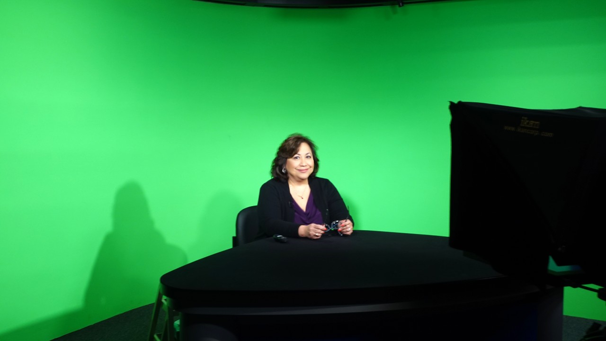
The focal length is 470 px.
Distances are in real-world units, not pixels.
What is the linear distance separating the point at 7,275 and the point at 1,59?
4.09 feet

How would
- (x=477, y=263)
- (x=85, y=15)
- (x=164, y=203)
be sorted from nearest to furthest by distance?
(x=477, y=263)
(x=85, y=15)
(x=164, y=203)

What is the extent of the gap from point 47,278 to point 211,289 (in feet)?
6.79

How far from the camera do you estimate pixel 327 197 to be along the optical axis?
10.0 ft

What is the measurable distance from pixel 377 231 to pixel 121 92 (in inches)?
84.0

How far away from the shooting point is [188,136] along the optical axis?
149 inches

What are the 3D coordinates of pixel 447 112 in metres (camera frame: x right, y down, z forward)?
(1.16, -0.46, 3.73)

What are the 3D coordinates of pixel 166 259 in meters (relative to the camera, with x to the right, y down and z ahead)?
(-1.11, 0.72, 3.78)

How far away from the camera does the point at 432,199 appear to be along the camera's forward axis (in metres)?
3.84

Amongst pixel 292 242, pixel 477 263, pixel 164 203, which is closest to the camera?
pixel 477 263

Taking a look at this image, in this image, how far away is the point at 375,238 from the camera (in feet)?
7.50

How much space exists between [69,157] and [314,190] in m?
1.62

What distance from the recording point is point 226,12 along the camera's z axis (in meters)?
3.88

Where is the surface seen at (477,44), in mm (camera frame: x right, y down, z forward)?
(1367, -982, 3635)

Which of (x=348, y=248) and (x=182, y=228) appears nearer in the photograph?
(x=348, y=248)

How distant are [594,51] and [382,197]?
1.89 metres

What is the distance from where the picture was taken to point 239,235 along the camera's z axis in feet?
8.95

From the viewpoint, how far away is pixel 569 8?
3.37 meters

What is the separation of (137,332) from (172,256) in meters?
0.81

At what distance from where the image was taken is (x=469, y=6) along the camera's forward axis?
365 centimetres

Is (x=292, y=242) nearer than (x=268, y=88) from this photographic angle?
Yes

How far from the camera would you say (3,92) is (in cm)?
266

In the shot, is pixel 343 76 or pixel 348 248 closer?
pixel 348 248
